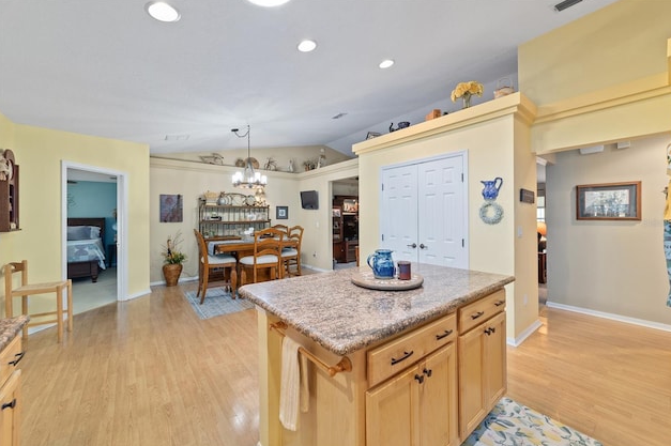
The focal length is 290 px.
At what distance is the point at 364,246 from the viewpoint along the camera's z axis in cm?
462

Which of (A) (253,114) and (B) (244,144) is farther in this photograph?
(B) (244,144)

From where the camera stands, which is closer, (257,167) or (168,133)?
(168,133)

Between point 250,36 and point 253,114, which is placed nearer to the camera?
point 250,36

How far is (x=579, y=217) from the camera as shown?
381cm

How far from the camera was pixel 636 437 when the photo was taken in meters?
1.69

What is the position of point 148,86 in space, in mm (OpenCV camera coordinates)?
(-1665, -1219, 2559)

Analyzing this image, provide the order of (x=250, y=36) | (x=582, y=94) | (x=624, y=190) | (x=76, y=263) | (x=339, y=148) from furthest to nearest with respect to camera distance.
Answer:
(x=339, y=148) → (x=76, y=263) → (x=624, y=190) → (x=582, y=94) → (x=250, y=36)

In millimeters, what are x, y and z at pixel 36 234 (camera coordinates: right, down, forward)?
(-3491, 138, 3381)

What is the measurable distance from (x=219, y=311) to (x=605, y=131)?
4.81 meters

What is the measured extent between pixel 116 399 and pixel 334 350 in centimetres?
211

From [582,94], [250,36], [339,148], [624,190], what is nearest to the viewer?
[250,36]

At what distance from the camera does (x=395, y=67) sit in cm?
309

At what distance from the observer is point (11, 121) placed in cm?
312

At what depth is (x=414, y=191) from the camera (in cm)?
380

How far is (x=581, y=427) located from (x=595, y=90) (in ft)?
9.49

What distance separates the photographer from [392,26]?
2.30 metres

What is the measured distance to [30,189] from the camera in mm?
3323

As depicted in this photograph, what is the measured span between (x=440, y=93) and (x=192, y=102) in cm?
329

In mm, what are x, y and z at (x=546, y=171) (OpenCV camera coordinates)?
(3026, -736, 4070)

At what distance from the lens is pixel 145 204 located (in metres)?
4.72

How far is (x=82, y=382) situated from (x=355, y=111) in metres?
4.50

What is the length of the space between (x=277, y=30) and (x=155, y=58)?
37.2 inches
